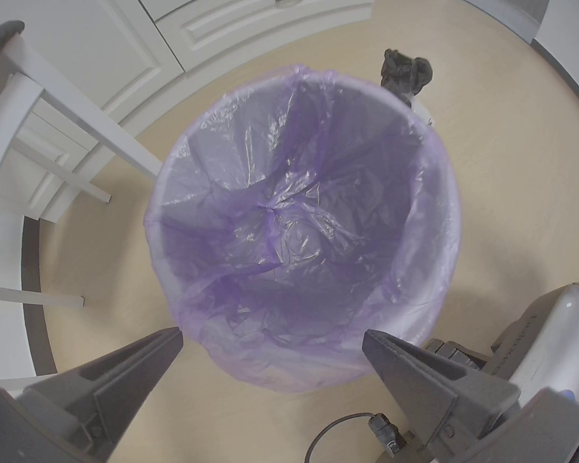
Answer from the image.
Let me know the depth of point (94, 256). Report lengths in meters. 0.421 meters.
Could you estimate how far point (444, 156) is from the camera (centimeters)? 11.9 centimeters.
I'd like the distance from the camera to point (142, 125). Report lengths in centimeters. 51.0 centimeters.
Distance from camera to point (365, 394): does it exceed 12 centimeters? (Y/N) Y.
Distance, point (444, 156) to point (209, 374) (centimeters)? 46.1 centimeters.
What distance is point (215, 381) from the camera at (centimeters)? 30.7 centimeters.
